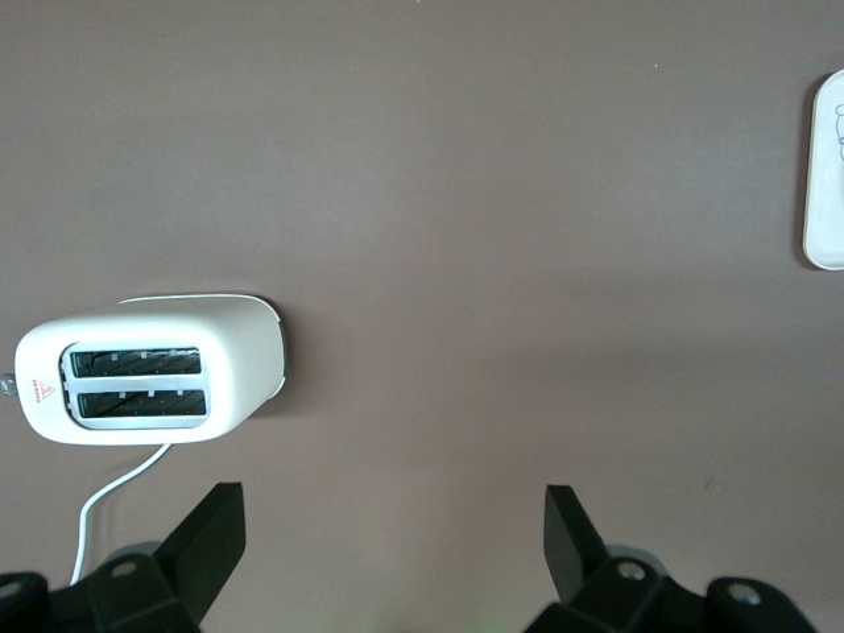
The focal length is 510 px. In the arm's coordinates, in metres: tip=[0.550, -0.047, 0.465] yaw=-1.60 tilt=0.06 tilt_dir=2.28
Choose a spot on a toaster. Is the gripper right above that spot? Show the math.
Toaster: pixel (152, 369)
Going straight down, the gripper lands at: (434, 324)
Error right in the picture ≈ -0.287 m
Error up in the picture ≈ -0.026 m
Picture right, in the arm's axes = (cos(yaw), sin(yaw)) = (cos(-1.60), sin(-1.60)) = (-0.029, -1.000)
Picture up, in the arm's axes = (-sin(yaw), cos(yaw)) = (1.000, -0.029)
Move = error right * picture right + error up * picture up = -0.287 * (-0.029, -1.000) + (-0.026) * (1.000, -0.029) = (-0.018, 0.288) m
Goal = tip + move = (0.550, -0.047) + (-0.018, 0.288) = (0.532, 0.241) m
Distance to move = sqrt((-0.018)^2 + 0.288^2) = 0.289 m
Lined up (within 0.02 m)? 0.289 >= 0.02, so no
